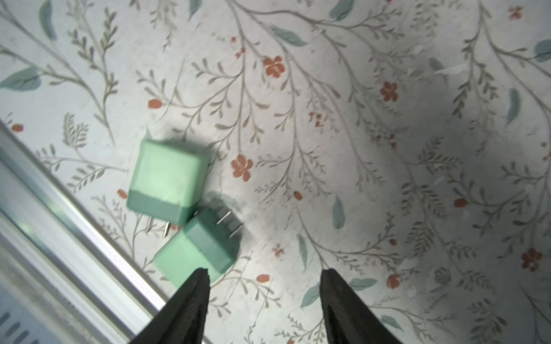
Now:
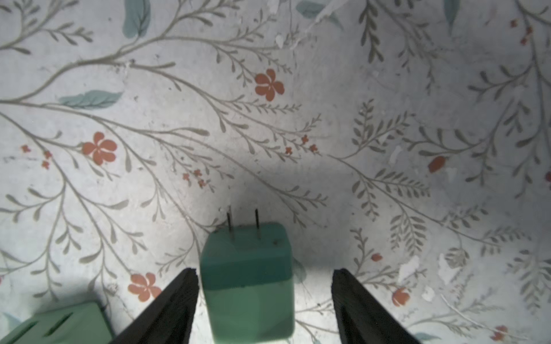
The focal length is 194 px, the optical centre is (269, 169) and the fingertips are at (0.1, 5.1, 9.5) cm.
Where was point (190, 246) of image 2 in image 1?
[286, 159]
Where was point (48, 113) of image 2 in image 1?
[260, 28]
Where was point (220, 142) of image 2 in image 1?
[343, 106]
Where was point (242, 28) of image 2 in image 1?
[393, 51]
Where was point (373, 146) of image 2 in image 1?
[428, 167]
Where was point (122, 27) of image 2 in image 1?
[330, 9]
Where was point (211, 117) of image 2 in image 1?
[347, 89]
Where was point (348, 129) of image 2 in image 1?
[420, 146]
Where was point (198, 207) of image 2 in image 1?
[306, 137]
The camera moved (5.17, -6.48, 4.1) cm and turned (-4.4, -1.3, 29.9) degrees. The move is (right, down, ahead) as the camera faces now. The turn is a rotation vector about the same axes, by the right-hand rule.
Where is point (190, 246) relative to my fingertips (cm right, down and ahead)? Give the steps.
Match in image 1: (286, 159)
Lens distortion: small
Without the rotation = (286, 159) rotated by (4.4, 1.3, -29.9) degrees = (279, 136)
Shift in y = 136 - 246 = -110 px
Pixels from centre = 136 - 169 = -33 px
Depth = (focal length · move down - pixels from centre · move ahead) / shift = (194 · (-6.48) - (-33) · 4.1) / (-110) = (-1257.12 - (-135.3)) / (-110) = -1121.82 / (-110) = 10.2 cm
Right of the camera ≈ -4.2 cm
Down from the camera ≈ 3.8 cm
From the fingertips = (right, down, depth) - fingertips = (-4.2, 3.8, 10.2) - (0.1, 5.1, 9.5) = (-4.3, -1.3, 0.7) cm
Would the fingertips close on that exact spot? maybe
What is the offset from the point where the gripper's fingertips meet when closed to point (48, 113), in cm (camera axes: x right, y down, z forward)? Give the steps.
Match in image 1: (260, 28)
Lens distortion: small
Without the rotation = (260, 28) rotated by (4.4, 1.3, -29.9) degrees = (187, 29)
Shift in x = 187 - 48 = 139 px
Pixels from centre = 187 - 269 = -82 px
Depth = (focal length · move right - pixels from centre · move ahead) / shift = (194 · 5.17 - (-82) · 4.1) / 139 = (1002.98 - (-336.2)) / 139 = 1339.18 / 139 = 9.6 cm
Right of the camera ≈ -11.1 cm
Down from the camera ≈ -2.6 cm
From the fingertips = (right, down, depth) - fingertips = (-11.1, -2.6, 9.6) - (0.1, 5.1, 9.5) = (-11.2, -7.7, 0.1) cm
Would the fingertips close on that exact spot? no
